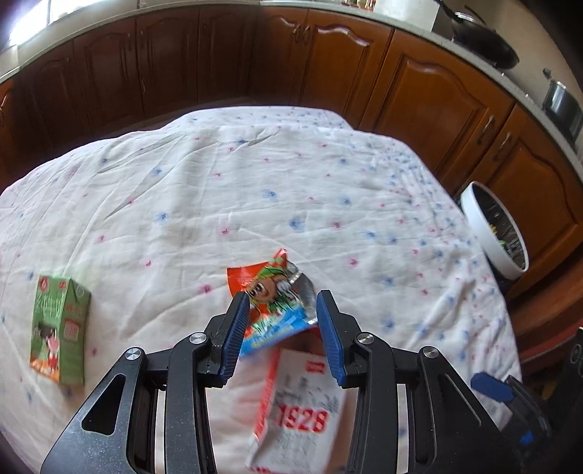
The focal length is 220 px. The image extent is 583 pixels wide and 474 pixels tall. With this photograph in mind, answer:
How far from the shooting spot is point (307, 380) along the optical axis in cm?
10.9

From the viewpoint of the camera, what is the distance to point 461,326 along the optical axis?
0.539 ft

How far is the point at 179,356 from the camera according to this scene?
6.6 centimetres

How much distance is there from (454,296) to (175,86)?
145.6 centimetres

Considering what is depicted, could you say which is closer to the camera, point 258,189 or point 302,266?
point 302,266

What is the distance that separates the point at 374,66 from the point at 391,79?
8.6 cm

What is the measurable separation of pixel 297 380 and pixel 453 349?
163 millimetres

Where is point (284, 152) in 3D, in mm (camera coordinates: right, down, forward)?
(5, -107, 264)

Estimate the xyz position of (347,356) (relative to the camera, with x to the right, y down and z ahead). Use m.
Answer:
(0.024, 0.043, 0.072)

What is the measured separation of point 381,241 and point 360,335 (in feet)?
0.50

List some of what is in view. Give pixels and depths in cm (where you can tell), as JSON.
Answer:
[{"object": "white-rimmed bin", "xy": [491, 230]}, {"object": "green drink carton", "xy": [60, 328]}, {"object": "crumpled snack wrapper", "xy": [277, 291], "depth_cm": 13.5}, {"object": "white dotted cloth", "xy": [255, 189], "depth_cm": 22.2}]

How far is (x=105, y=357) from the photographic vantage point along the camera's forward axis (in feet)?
0.37

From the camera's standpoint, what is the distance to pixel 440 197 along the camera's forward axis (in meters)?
0.28

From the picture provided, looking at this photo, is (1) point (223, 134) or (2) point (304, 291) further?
(1) point (223, 134)

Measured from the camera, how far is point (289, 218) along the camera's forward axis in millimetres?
208

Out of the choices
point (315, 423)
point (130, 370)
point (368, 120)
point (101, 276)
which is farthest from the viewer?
point (368, 120)

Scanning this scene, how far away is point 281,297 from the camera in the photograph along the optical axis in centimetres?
13.4

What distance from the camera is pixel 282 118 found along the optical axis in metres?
0.43
